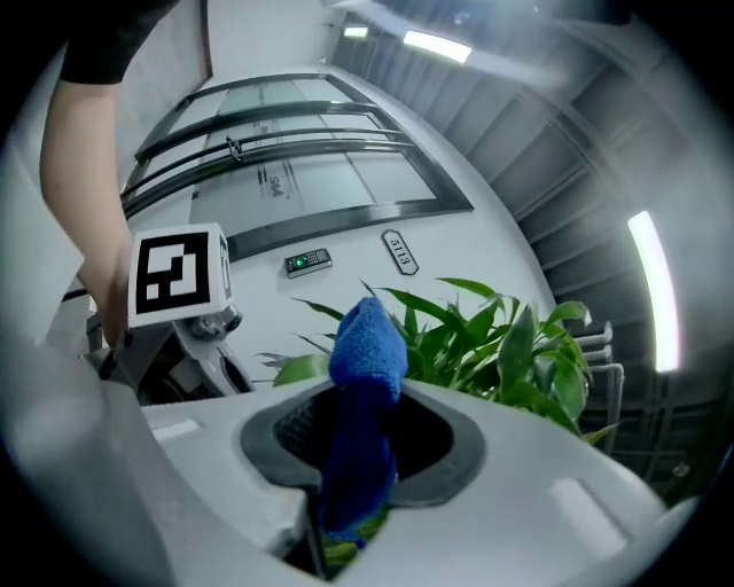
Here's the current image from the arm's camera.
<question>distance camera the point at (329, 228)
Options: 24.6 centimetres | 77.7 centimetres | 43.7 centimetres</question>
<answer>77.7 centimetres</answer>
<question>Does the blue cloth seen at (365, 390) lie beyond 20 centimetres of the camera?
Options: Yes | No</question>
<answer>No</answer>
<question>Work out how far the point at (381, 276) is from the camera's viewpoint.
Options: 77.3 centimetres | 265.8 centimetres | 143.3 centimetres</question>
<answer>77.3 centimetres</answer>
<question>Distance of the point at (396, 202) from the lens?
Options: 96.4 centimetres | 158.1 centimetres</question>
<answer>96.4 centimetres</answer>
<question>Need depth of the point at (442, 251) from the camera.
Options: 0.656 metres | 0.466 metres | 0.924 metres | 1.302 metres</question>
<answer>0.924 metres</answer>
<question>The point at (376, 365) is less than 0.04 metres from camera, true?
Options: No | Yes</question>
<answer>No</answer>
